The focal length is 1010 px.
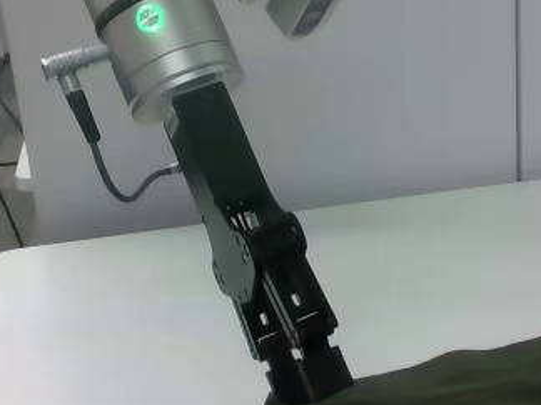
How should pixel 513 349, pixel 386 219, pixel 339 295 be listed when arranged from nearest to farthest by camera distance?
pixel 513 349 → pixel 339 295 → pixel 386 219

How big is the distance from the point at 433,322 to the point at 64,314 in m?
0.232

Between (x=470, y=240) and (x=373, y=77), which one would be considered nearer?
(x=470, y=240)

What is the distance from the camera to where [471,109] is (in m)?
0.831

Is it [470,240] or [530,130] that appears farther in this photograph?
[530,130]

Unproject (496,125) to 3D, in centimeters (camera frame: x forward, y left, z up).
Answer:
(83.8, -18.8, 6.4)

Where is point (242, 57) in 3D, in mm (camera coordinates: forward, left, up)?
(795, 22, 115)

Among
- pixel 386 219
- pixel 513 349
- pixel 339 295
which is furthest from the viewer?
pixel 386 219

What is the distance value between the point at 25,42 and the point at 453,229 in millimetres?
350

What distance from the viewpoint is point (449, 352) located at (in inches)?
21.55

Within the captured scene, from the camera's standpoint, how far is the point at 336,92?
81.2 centimetres

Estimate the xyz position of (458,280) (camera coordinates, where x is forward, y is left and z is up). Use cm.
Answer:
(64.1, -11.9, -5.0)

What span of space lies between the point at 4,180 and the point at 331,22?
1152mm

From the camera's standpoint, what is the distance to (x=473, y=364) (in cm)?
52.3

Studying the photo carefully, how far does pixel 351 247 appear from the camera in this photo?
71.5 centimetres

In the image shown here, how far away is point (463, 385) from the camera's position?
0.487 meters

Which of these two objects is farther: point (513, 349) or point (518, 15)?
point (518, 15)

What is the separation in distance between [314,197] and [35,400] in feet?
1.177

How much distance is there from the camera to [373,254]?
0.700 meters

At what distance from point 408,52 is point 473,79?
0.196 ft

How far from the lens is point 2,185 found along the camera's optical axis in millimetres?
1814

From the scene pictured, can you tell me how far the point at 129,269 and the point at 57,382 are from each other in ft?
0.541

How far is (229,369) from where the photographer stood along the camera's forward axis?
1.809ft
